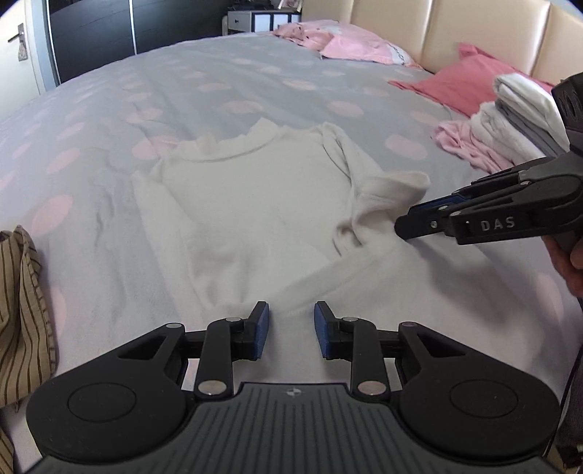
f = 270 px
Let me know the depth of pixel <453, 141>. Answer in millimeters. Approximately 382mm
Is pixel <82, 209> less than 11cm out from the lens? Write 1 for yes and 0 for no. 0
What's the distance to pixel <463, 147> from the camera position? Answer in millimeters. Approximately 388mm
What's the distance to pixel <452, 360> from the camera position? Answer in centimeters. Approximately 6.3cm
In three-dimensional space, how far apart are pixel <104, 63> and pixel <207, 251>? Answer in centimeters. Approximately 235.6cm
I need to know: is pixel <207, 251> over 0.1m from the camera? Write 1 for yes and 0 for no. 1
